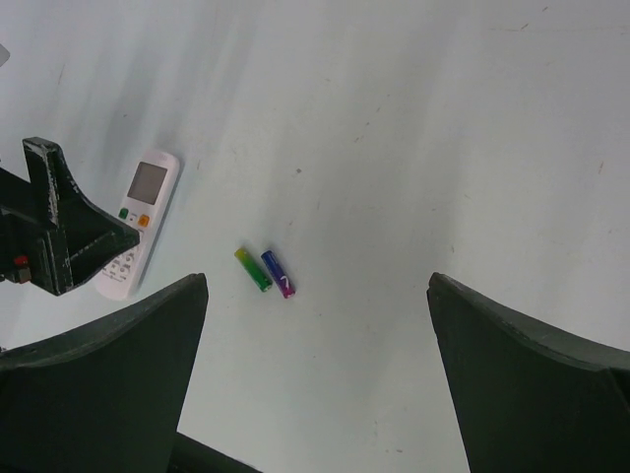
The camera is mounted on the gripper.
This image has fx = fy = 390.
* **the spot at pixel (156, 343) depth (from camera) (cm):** 10.4
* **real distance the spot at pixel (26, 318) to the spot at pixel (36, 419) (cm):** 44.1
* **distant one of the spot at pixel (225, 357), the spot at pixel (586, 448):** spot at pixel (225, 357)
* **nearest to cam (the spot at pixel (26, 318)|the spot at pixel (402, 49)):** spot at pixel (402, 49)
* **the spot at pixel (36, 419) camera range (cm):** 6.1
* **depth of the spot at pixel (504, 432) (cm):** 8.9
